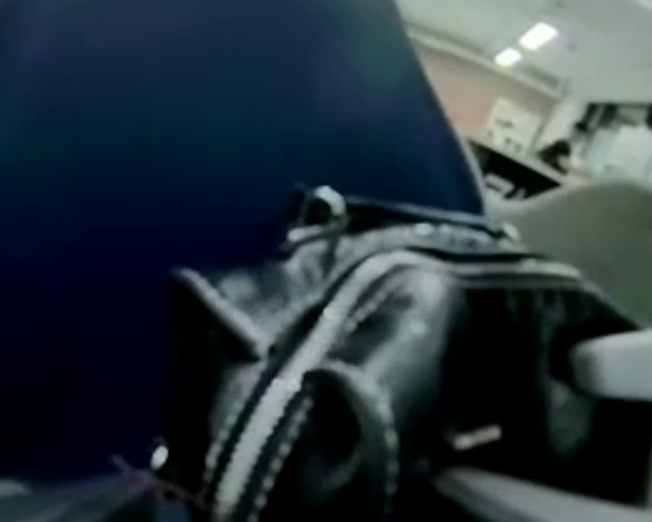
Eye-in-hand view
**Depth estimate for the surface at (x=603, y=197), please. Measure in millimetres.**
456

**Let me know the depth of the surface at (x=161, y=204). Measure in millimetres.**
156

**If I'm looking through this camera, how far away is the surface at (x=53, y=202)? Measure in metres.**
0.118

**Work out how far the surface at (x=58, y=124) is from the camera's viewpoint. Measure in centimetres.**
11.5

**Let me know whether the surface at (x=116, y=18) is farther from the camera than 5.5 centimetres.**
Yep.

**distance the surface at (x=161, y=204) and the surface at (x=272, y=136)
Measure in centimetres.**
7.3

